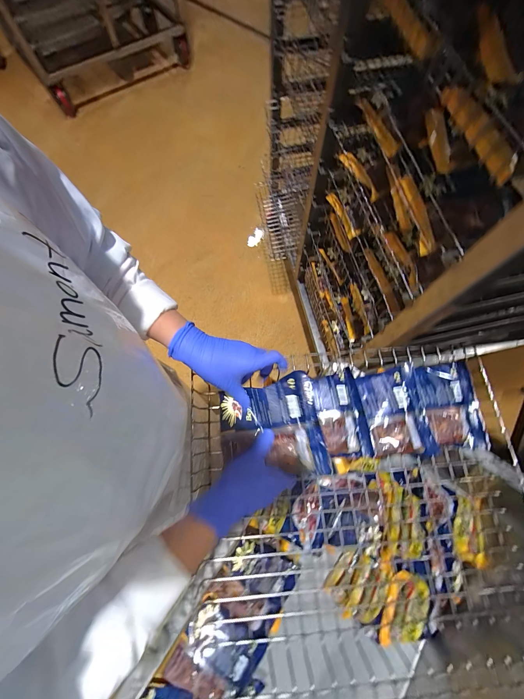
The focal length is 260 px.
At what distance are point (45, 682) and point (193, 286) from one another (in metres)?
1.41

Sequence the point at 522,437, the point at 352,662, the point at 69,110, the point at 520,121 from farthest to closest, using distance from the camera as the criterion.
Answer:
the point at 69,110
the point at 522,437
the point at 352,662
the point at 520,121

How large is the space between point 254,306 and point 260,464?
1170mm

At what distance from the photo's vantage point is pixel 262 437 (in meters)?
0.37

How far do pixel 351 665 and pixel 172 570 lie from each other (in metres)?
0.31

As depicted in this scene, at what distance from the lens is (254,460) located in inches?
13.97

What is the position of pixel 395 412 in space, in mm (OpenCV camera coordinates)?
(217, 103, 428)

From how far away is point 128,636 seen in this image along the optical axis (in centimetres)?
21.8

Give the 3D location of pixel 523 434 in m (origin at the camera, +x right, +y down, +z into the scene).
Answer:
(1.159, 0.377, 1.163)

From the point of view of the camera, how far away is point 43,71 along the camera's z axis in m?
1.65

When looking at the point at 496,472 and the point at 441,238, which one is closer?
the point at 441,238

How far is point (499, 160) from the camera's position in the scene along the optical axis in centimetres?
28.7

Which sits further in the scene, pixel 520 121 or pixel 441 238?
pixel 441 238

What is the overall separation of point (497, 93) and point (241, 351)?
1.378 ft

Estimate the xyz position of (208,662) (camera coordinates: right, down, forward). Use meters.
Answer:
(-0.096, 0.561, 0.472)

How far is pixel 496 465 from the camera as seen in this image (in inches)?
17.76

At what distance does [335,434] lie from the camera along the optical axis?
16.60 inches

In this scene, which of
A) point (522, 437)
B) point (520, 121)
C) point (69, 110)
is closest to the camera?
point (520, 121)

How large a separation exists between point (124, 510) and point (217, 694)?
1.819ft

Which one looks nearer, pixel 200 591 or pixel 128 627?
pixel 128 627

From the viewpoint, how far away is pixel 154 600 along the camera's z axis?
0.763ft

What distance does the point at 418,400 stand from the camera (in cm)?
44.6

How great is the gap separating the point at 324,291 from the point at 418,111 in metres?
0.56
